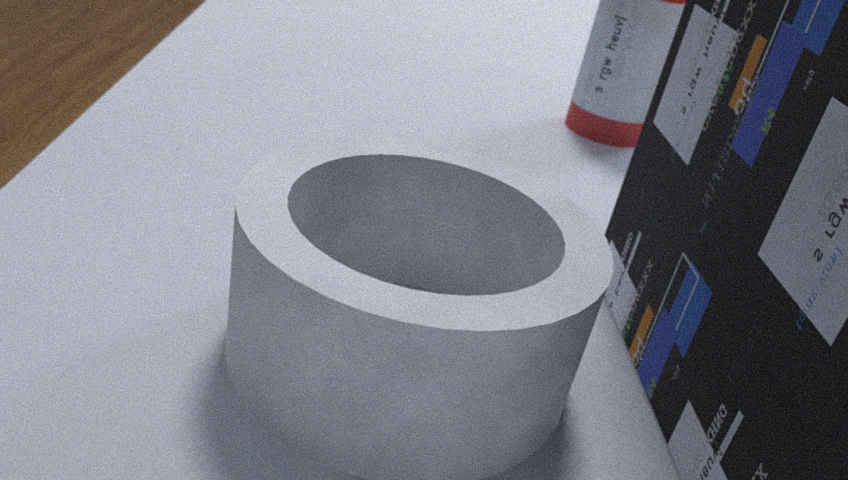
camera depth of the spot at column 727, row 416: 0.184m.
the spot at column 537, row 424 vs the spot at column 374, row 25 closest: The spot at column 537, row 424.
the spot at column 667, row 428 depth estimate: 0.214m.
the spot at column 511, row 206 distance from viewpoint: 0.233m.
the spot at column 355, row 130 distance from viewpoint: 0.372m.
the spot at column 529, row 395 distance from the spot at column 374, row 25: 0.423m.
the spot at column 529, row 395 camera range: 0.181m.
